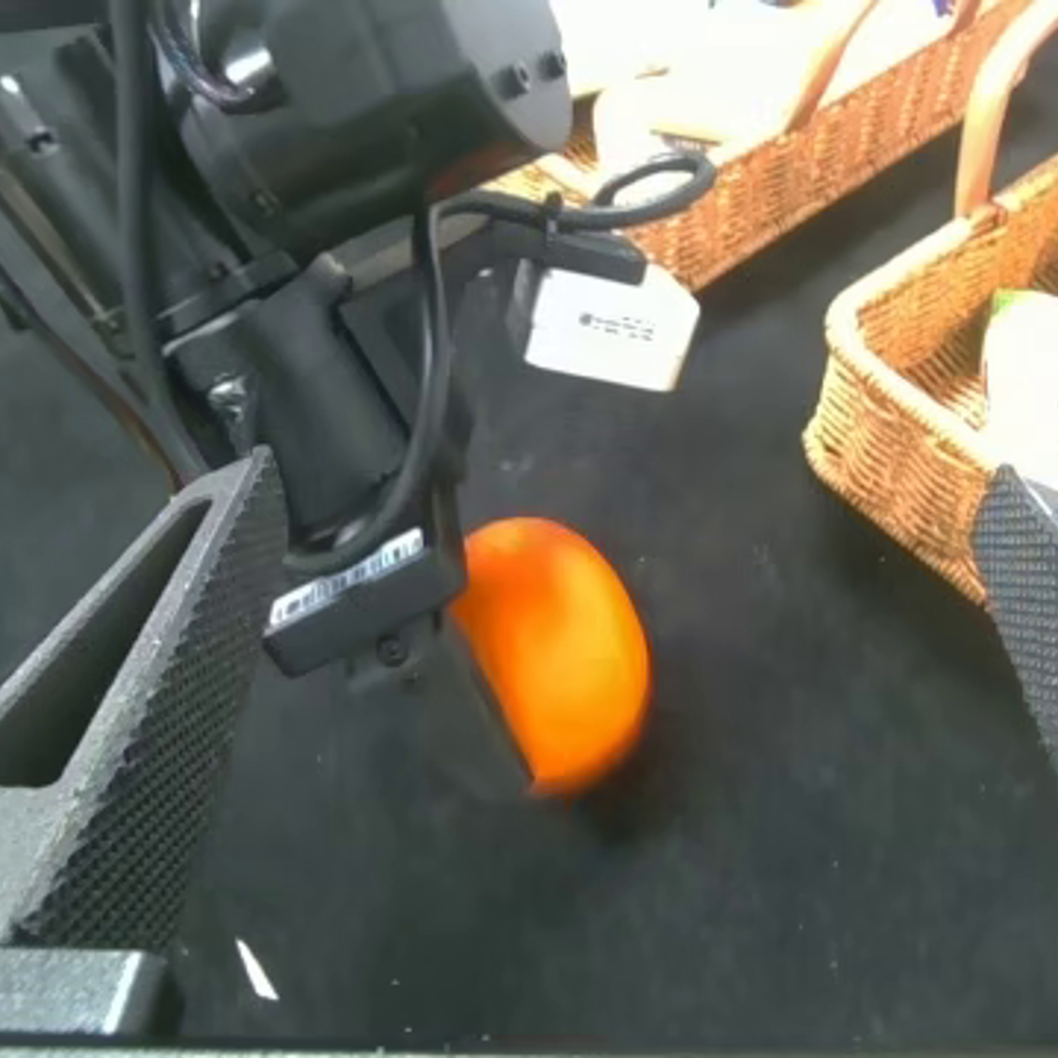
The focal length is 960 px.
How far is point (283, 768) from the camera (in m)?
0.330
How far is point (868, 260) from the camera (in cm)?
45.0
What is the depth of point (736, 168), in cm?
41.1
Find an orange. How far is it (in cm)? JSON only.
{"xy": [548, 618], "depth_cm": 27.5}
